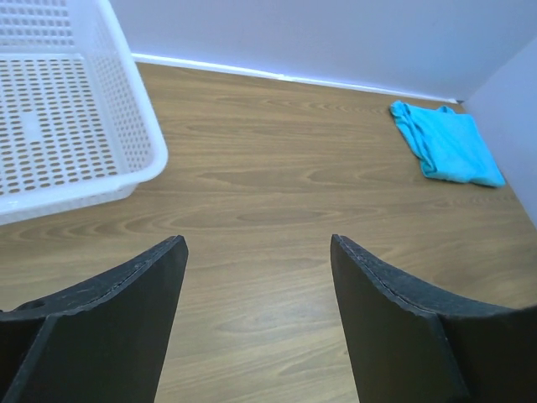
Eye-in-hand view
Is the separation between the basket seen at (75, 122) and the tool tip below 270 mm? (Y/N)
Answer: N.
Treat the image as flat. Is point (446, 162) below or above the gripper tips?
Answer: Above.
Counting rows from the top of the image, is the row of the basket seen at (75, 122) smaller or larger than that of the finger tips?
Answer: Smaller.
